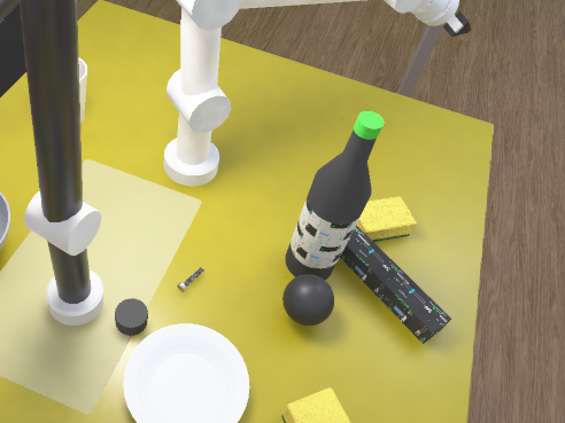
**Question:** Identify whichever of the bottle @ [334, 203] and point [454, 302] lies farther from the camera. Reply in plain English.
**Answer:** Point [454, 302], it's more distant.

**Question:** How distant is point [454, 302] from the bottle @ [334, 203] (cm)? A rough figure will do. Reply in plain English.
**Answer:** The distance is about 30 cm.

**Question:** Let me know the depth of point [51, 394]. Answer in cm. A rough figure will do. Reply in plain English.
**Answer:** 69 cm, roughly.

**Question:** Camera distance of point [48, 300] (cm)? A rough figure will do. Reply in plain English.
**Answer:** I'd say 73 cm.

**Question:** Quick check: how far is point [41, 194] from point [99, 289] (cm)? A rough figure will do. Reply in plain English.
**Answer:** 22 cm or so.

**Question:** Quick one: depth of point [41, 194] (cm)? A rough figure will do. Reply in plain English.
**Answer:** 58 cm from the camera.

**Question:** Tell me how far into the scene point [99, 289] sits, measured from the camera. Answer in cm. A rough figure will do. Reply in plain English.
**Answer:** Somewhere near 76 cm.

